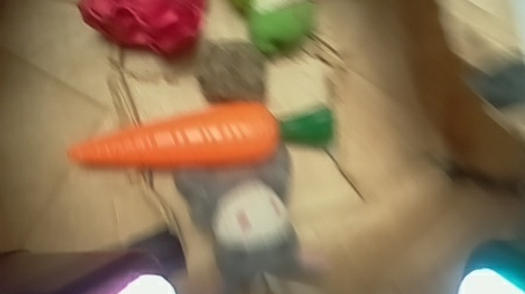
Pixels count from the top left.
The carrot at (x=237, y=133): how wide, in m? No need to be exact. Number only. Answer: 0.02
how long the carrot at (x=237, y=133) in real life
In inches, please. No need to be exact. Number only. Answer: 4
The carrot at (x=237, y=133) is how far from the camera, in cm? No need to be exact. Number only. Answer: 18
